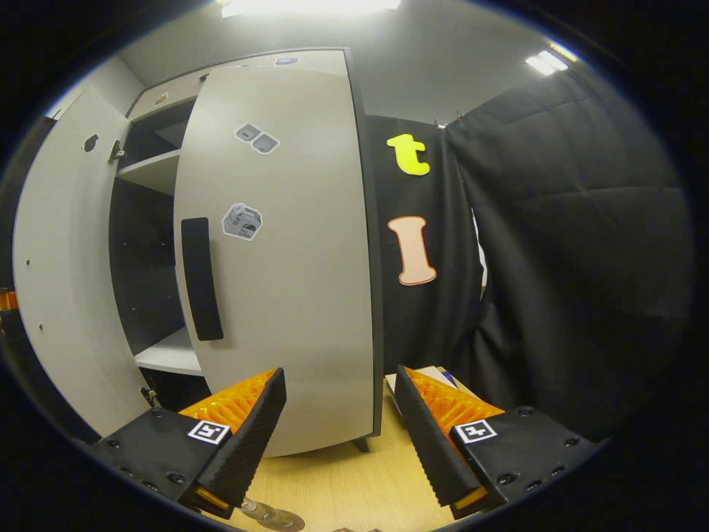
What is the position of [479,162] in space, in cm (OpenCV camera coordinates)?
(57.2, -52.8, 86.2)

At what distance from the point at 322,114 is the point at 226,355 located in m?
0.43

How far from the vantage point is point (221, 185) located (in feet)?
0.81

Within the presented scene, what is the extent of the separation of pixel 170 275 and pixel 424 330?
996mm

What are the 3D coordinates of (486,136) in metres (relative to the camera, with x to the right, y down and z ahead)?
(0.595, -0.653, 0.775)

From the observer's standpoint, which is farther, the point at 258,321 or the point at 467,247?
the point at 467,247

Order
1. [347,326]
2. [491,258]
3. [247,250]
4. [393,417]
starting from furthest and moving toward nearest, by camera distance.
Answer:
[491,258]
[393,417]
[347,326]
[247,250]

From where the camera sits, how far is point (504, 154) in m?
0.72

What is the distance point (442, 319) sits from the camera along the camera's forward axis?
98.2 cm

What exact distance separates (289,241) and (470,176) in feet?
3.33

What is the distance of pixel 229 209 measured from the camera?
0.832ft

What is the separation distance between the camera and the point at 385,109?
1.01 meters

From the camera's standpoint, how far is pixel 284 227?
286mm

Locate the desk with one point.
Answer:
(346, 488)

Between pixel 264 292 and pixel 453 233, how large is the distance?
0.94 metres

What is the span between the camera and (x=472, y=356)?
969 mm

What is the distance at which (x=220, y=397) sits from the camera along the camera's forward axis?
8.9 cm

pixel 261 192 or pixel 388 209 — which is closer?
pixel 261 192
